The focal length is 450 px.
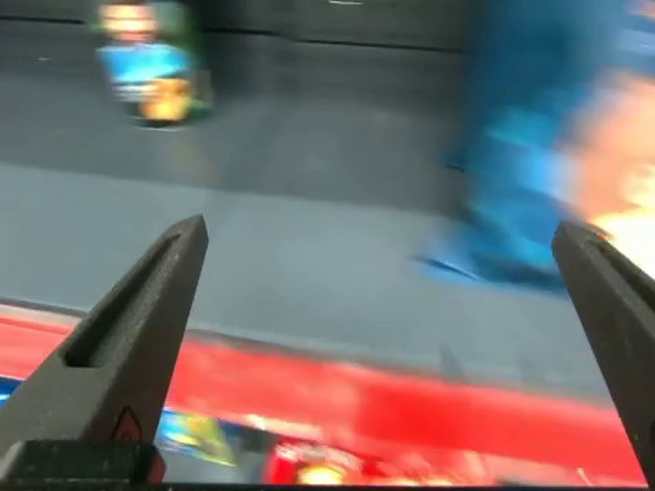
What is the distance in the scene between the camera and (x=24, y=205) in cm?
34.4

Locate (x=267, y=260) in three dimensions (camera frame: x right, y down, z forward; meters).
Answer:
(-0.038, 0.010, 0.300)

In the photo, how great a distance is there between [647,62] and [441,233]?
153 mm

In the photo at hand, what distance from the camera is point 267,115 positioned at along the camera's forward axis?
1.459 feet

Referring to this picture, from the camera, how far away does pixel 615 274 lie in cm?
9.6

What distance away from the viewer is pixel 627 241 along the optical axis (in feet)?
0.790

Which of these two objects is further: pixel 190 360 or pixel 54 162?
pixel 54 162

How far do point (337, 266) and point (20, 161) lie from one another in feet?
0.947

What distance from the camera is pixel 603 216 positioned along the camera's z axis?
0.238 meters

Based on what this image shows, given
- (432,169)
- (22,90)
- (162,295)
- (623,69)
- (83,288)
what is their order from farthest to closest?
1. (22,90)
2. (432,169)
3. (83,288)
4. (623,69)
5. (162,295)

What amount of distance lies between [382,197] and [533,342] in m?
0.156

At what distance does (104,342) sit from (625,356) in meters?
0.101

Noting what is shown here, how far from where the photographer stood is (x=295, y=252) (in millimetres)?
305

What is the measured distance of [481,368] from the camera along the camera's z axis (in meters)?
0.237

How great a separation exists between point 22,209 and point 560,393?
37.4cm

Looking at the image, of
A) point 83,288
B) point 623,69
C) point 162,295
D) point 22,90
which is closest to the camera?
point 162,295

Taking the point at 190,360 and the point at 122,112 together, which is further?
the point at 122,112

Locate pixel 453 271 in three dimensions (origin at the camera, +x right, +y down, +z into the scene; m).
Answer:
(0.082, 0.017, 0.290)

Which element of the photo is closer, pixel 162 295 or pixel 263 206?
pixel 162 295

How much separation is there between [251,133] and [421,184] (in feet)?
0.545

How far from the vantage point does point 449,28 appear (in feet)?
1.283

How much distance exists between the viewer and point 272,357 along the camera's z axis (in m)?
0.249

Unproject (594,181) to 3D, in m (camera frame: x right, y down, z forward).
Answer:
(0.143, -0.034, 0.233)
